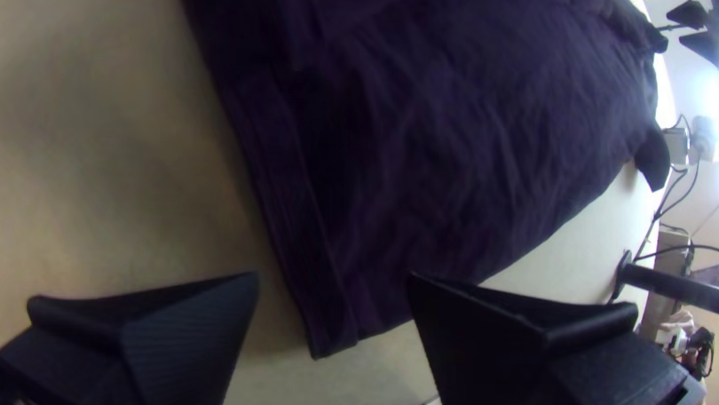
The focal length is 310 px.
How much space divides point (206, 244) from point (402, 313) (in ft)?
0.329

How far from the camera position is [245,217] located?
119 mm

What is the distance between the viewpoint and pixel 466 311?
7.2 cm

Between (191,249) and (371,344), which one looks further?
(371,344)

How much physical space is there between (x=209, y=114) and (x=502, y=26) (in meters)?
0.180

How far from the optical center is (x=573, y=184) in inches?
7.48

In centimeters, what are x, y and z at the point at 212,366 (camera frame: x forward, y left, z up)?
(6.7, 3.8, -4.4)

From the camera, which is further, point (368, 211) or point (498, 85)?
point (498, 85)

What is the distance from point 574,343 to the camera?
44 millimetres

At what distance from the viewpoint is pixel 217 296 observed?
0.225ft

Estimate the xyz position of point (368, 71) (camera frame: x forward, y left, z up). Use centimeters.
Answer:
(13.0, -0.5, 5.9)

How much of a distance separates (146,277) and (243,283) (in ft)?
0.198

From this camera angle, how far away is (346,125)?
0.422 ft

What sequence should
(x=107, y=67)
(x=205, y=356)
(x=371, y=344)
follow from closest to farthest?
(x=205, y=356)
(x=107, y=67)
(x=371, y=344)

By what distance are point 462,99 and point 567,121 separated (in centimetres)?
10.8

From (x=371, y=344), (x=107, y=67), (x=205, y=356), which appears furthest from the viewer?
(x=371, y=344)

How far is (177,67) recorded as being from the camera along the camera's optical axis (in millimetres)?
101

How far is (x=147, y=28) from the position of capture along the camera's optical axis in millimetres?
93

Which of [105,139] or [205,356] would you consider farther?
[105,139]

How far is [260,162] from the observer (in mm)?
117

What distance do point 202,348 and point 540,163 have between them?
20.1 cm

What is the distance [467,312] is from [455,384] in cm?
2.5

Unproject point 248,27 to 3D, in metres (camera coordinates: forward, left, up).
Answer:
(0.109, 0.045, 0.075)
